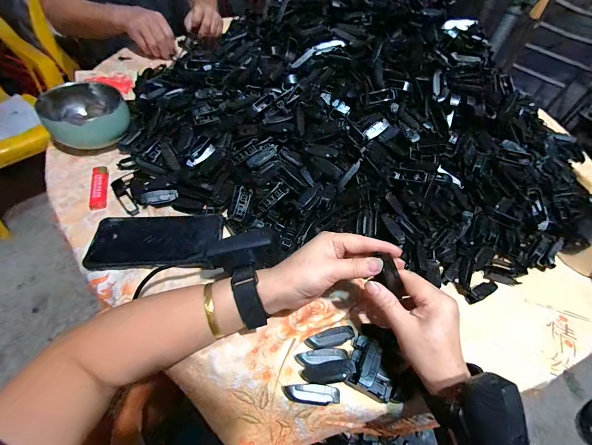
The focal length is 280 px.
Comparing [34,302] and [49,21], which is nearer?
[49,21]

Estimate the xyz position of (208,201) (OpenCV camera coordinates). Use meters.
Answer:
(-0.127, -0.031, 0.414)

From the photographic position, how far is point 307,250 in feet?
0.93

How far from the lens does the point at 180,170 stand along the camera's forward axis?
1.400 ft

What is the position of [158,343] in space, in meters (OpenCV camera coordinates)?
(-0.128, 0.112, 0.263)

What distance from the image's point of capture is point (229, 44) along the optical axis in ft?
1.63

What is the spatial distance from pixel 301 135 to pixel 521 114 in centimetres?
40.5

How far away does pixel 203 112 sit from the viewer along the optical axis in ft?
1.51

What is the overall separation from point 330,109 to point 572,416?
1453 millimetres

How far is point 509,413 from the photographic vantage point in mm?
194

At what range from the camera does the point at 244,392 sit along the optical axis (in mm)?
302

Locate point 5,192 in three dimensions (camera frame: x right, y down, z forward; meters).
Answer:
(-1.188, -0.122, 1.161)

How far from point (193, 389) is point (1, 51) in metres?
1.73

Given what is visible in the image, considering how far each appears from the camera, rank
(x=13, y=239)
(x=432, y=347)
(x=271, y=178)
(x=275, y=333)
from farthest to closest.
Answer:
(x=13, y=239) → (x=271, y=178) → (x=275, y=333) → (x=432, y=347)

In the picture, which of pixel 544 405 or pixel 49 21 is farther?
pixel 544 405

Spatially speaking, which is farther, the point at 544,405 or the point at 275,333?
the point at 544,405

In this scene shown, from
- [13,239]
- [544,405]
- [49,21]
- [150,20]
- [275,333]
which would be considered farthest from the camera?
[13,239]

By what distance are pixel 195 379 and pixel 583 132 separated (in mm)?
2357

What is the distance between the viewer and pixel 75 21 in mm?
905

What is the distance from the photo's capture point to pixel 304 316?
1.129 ft

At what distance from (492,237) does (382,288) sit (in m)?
0.23

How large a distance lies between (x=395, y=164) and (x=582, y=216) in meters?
0.31

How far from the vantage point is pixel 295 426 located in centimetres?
31.2
